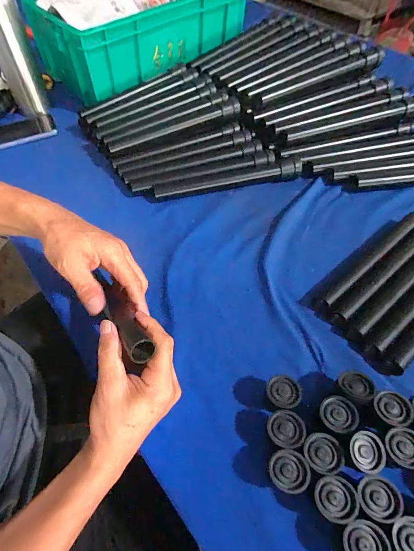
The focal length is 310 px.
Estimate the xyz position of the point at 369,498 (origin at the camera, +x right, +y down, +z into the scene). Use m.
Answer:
(0.137, 0.191, 0.250)

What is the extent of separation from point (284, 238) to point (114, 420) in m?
0.347

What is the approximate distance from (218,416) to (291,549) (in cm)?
13.0

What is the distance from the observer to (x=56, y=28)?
611 millimetres

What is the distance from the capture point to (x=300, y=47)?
27.31 inches

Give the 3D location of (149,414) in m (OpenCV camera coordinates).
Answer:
(-0.052, 0.124, 0.255)

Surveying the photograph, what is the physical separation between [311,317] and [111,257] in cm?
25.3

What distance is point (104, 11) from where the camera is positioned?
2.114ft

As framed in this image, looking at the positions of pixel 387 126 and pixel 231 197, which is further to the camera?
pixel 387 126

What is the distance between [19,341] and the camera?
0.433m

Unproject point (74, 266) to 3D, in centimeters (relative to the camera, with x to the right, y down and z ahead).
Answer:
(-13.5, -0.6, 30.6)

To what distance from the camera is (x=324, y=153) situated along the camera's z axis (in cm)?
58.7

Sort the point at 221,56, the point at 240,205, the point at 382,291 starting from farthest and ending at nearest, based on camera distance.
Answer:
the point at 221,56 > the point at 240,205 > the point at 382,291

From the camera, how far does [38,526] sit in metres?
0.222

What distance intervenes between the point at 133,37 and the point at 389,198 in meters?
0.541

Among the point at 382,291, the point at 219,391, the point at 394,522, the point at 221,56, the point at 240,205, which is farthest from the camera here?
the point at 221,56

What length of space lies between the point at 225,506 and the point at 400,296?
32.0 centimetres

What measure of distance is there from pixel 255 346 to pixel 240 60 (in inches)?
23.54

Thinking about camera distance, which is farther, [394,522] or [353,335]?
[353,335]

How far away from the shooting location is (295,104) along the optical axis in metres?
0.629

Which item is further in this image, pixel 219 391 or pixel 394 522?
pixel 219 391

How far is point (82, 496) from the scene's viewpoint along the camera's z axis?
232 millimetres

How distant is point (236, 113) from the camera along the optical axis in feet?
2.017
